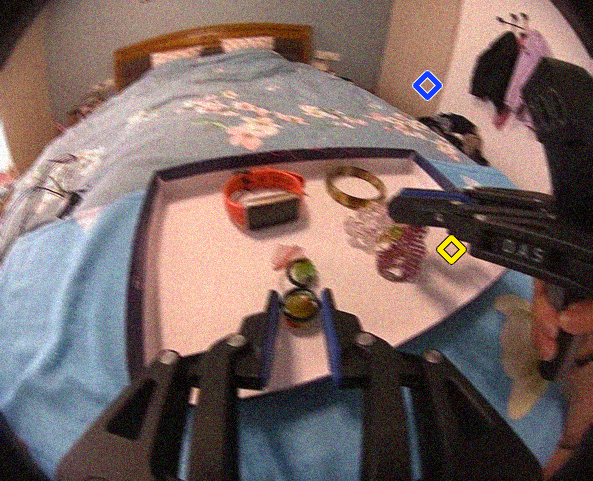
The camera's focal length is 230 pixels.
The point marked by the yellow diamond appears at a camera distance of 18 centimeters.
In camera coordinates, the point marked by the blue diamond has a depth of 142 centimeters.
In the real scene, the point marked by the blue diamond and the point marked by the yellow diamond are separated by 207 centimeters, point to point.
